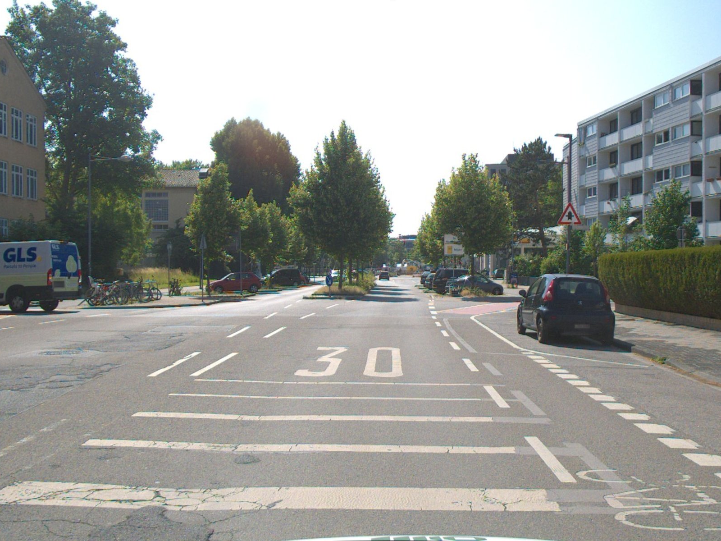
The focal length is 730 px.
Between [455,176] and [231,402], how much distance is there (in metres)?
35.7

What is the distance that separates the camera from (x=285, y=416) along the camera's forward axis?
25.4ft

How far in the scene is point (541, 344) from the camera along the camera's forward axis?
49.7 ft

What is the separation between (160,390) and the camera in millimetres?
9349

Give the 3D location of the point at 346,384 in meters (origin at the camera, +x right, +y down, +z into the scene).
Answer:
(-0.18, 1.46, 9.80)

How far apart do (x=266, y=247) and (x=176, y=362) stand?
4458 cm

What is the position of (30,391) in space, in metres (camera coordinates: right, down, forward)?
(-4.10, 1.44, 9.25)

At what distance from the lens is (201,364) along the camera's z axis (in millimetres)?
11702

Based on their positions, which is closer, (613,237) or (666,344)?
(666,344)

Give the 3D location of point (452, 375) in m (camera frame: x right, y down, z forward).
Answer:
(1.34, 1.46, 10.54)

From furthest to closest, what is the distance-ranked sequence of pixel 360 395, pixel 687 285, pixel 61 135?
pixel 61 135
pixel 687 285
pixel 360 395

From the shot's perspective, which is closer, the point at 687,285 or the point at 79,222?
the point at 687,285

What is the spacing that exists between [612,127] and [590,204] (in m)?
6.64

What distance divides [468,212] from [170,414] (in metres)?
35.3

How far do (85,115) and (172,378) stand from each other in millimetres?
48222

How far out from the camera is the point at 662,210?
1675 inches

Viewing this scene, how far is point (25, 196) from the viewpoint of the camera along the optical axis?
50.8 meters

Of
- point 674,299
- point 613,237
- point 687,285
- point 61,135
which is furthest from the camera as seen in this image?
point 61,135

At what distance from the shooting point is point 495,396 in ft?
29.2

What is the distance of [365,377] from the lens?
10445 mm

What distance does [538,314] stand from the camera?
52.5 ft

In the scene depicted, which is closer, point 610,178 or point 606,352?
point 606,352

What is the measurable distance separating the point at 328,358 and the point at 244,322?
8.64 m
